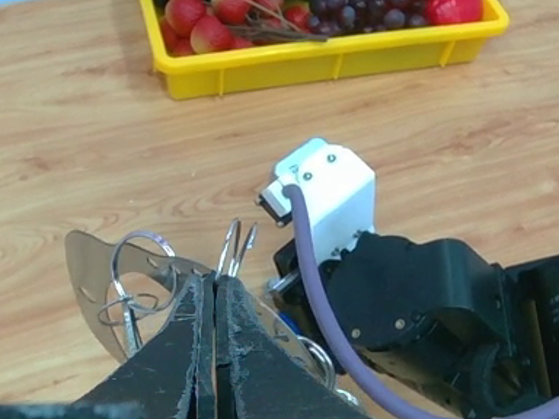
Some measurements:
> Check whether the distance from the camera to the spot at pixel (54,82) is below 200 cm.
yes
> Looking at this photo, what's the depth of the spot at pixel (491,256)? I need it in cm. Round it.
58 cm
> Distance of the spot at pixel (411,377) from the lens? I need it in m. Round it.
0.30 m
